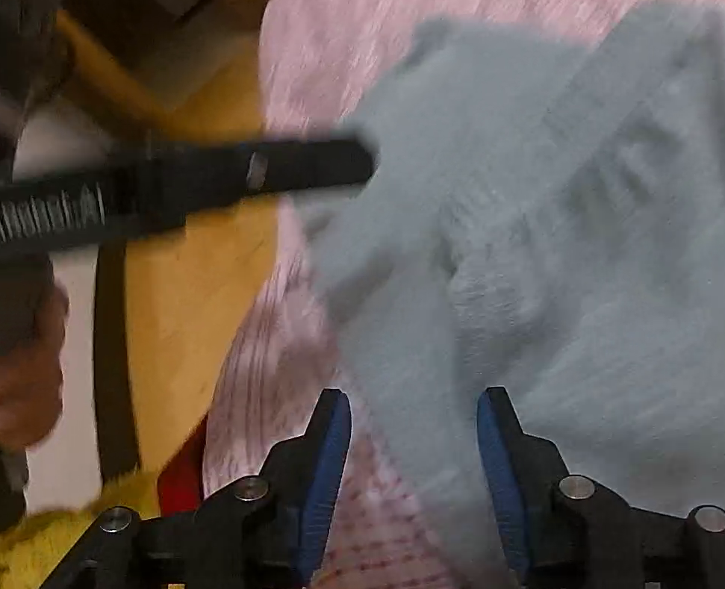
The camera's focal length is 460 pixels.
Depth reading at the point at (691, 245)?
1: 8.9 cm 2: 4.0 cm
1
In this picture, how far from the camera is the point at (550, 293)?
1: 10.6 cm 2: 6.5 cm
1
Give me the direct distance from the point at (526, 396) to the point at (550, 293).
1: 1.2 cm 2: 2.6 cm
2
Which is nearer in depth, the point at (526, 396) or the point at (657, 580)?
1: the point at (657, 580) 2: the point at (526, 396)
1
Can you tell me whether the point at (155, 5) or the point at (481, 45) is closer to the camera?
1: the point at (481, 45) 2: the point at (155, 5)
1
